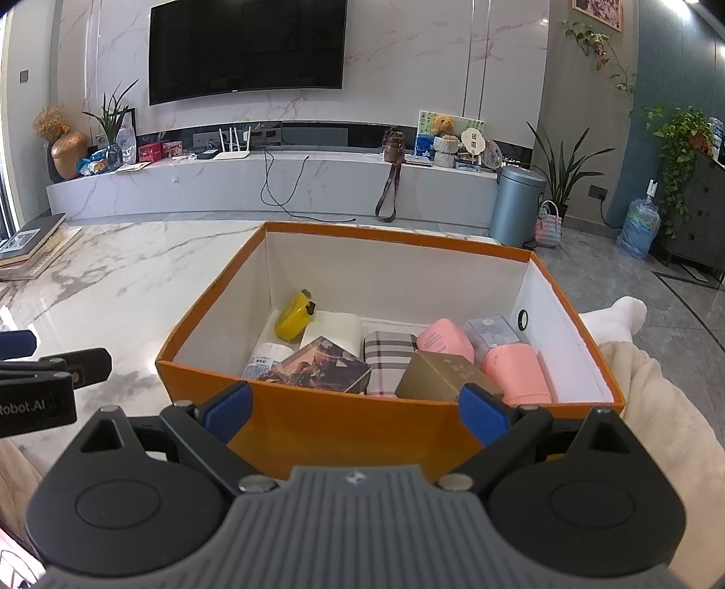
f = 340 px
How far is the dark printed box located at 324,372 from pixel 331,289 (m)? Answer in JSON.
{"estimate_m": 0.139}

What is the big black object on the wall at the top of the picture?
It is a flat-screen television.

Find the distance between the orange box located at 345,422 and the camera. (in m) Answer in JSON.
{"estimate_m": 0.170}

Is the plaid box located at 388,358 nearer to the point the photo was taken from than the point located at 435,376? Answer in JSON.
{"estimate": false}

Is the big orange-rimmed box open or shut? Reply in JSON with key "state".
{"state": "open"}

Estimate how far from the lens the dark printed box located at 324,372 is. (in m) Answer in JSON.
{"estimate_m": 0.258}

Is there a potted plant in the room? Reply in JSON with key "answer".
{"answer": "yes"}

